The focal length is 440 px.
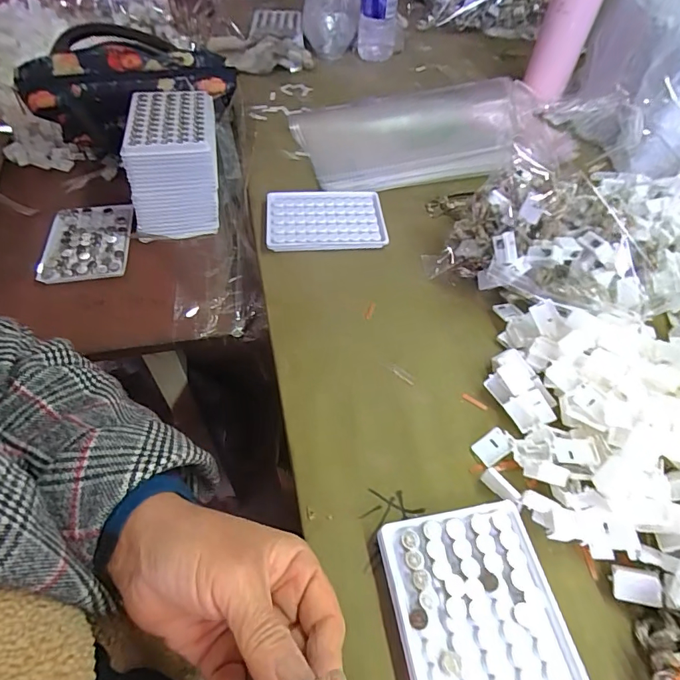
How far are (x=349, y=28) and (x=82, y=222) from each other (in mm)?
564

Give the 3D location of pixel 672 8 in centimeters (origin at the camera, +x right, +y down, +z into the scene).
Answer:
(38.0, -37.8, 50.1)

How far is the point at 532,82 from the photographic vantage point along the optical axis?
65.9 cm

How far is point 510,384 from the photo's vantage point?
1.148ft

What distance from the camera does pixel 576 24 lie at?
596 millimetres

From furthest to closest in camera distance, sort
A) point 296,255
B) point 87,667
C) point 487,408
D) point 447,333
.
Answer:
1. point 296,255
2. point 447,333
3. point 487,408
4. point 87,667

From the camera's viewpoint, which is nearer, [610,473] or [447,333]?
[610,473]

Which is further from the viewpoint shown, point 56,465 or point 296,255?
point 296,255

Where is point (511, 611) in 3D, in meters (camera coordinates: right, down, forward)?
(0.103, 0.163, 0.264)

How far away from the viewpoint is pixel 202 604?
19.9 centimetres

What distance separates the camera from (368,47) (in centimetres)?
79.3

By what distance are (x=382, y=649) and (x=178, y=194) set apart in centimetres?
46.8

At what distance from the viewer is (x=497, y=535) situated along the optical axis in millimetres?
286

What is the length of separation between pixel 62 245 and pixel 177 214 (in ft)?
0.456

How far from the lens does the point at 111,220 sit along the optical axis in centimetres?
54.6

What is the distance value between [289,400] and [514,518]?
0.185 m

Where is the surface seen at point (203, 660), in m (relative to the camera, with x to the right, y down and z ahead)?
(-0.068, 0.161, 0.220)

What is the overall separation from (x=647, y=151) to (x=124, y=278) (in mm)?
631

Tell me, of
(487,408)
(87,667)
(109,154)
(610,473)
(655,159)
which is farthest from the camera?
(109,154)

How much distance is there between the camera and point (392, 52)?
2.613ft

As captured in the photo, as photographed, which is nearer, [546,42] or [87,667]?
[87,667]

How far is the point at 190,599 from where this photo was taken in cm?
20.2

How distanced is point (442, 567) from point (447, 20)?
3.135 feet
